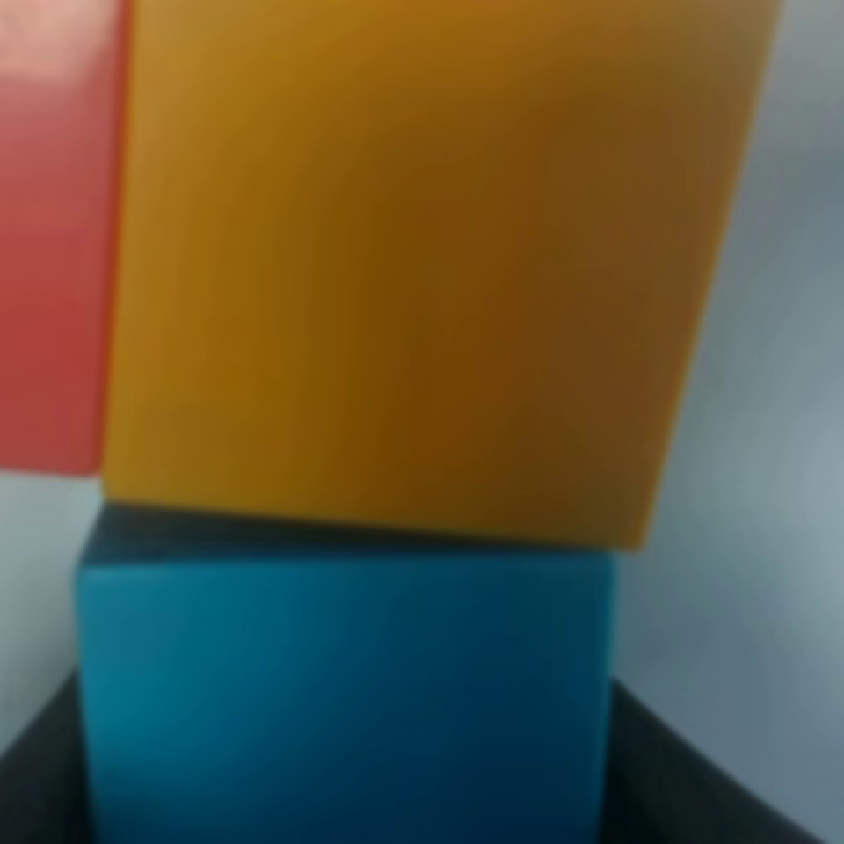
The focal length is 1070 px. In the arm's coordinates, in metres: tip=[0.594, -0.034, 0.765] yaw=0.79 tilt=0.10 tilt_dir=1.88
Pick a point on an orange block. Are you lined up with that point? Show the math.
Orange block: at (424, 224)
Spot straight below the gripper: (307, 690)
Gap right in the image ≈ 0.007 m
Gap up in the image ≈ 0.054 m
Image right, in the arm's axes = (cos(yaw), sin(yaw)) = (cos(0.79), sin(0.79)) = (0.704, 0.710)
Image up, in the arm's axes = (-sin(yaw), cos(yaw)) = (-0.710, 0.704)
Move = gap right · image right + gap up · image up = 0.007 · (0.704, 0.710) + 0.054 · (-0.710, 0.704) = (-0.033, 0.043) m
Target = tip + move = (0.594, -0.034) + (-0.033, 0.043) = (0.561, 0.009) m
Length of the move = √((-0.033)² + 0.043²) = 0.054 m
Lined up (within 0.02 m)? 0.054 ≥ 0.02, so no
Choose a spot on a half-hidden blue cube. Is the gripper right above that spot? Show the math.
Half-hidden blue cube: at (294, 684)
Spot straight below the gripper: (307, 690)
Gap right in the image ≈ -0.003 m
Gap up in the image ≈ 0.013 m
Image right, in the arm's axes = (cos(yaw), sin(yaw)) = (cos(0.79), sin(0.79)) = (0.704, 0.710)
Image up, in the arm's axes = (-sin(yaw), cos(yaw)) = (-0.710, 0.704)
Move = gap right · image right + gap up · image up = -0.003 · (0.704, 0.710) + 0.013 · (-0.710, 0.704) = (-0.011, 0.007) m
Target = tip + move = (0.594, -0.034) + (-0.011, 0.007) = (0.583, -0.027) m
Length of the move = √((-0.011)² + 0.007²) = 0.013 m
Lined up (within 0.02 m)? 0.013 < 0.02, so yes
